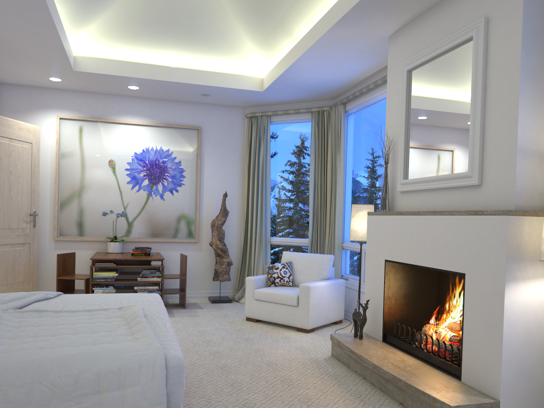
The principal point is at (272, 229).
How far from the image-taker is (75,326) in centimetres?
210

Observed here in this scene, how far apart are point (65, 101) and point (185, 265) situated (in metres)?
2.41

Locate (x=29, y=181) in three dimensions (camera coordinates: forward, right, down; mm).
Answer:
(5187, -2674, -528)

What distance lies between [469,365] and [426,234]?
2.71 ft

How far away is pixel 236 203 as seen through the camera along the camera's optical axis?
614 cm

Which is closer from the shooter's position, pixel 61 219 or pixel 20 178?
pixel 20 178

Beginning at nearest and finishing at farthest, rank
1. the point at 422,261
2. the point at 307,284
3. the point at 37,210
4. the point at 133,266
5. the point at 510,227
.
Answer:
1. the point at 510,227
2. the point at 422,261
3. the point at 307,284
4. the point at 133,266
5. the point at 37,210

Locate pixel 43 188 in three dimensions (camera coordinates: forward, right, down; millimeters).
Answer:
(5480, -2658, -471)

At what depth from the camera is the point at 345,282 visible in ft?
17.0

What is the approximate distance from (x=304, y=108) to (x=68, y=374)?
4678mm

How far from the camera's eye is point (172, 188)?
5.89m

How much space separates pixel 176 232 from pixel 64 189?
1.39m

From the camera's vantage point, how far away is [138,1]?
4.47m

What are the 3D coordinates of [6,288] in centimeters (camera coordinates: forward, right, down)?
(492, -278, 62)

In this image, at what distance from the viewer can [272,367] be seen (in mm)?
3335

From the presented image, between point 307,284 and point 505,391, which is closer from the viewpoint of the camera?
point 505,391

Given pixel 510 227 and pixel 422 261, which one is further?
pixel 422 261

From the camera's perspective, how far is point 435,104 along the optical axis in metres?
3.07

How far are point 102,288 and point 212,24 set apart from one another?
2.93 m

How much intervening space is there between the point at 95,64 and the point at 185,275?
2.43 metres

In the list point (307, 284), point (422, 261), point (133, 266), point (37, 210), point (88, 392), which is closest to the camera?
point (88, 392)

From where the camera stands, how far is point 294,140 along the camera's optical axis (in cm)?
592

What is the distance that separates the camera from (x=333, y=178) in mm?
5438
